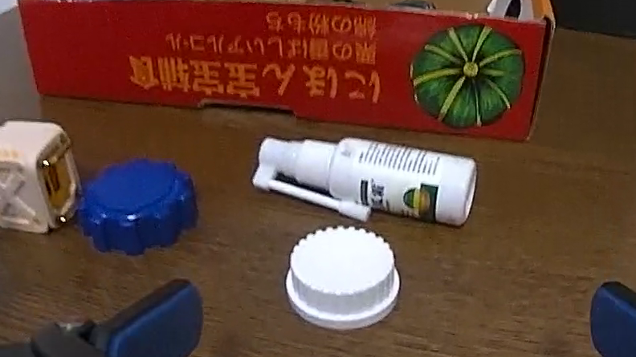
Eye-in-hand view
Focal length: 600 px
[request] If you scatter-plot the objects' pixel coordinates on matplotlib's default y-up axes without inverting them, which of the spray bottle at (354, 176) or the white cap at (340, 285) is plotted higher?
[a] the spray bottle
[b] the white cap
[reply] b
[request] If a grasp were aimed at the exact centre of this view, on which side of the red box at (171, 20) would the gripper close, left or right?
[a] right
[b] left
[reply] a
